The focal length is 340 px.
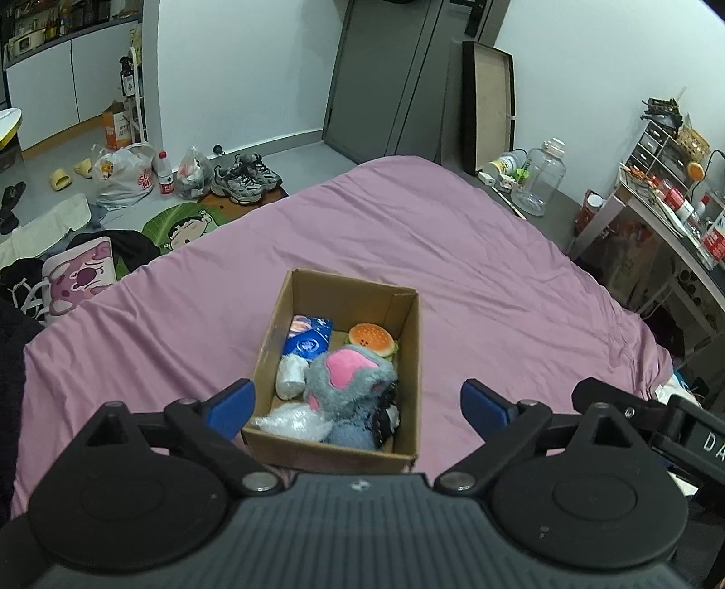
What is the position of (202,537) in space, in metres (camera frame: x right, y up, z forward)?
(-0.026, -0.039, 0.042)

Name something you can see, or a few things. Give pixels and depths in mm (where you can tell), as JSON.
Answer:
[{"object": "burger plush", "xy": [372, 339]}, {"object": "clear plastic wrap", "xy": [295, 421]}, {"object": "cluttered desk", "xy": [670, 213]}, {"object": "white roll", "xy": [290, 374], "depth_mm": 348}, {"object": "bottle", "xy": [166, 175], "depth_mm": 1157}, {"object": "big clear jug", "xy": [538, 179]}]

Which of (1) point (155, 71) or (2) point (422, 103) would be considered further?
(2) point (422, 103)

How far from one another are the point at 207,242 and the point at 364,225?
273 millimetres

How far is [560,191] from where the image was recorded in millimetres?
1037

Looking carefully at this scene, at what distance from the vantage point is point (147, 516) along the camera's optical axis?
0.043 m

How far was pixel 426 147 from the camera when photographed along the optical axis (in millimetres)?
1364

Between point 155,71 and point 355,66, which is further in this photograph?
point 355,66

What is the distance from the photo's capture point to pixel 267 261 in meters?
0.504

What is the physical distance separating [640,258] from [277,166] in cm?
157.3

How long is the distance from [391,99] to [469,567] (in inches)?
64.65

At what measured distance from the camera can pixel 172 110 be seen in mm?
1038

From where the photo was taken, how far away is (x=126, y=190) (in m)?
1.111

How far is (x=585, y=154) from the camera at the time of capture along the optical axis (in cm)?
90.2

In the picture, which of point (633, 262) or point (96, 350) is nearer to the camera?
point (96, 350)

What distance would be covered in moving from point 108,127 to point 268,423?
1873 mm

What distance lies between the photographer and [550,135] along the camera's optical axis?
0.963 metres

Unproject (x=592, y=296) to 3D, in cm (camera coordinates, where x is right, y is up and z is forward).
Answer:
(49.1, 1.3, 58.7)
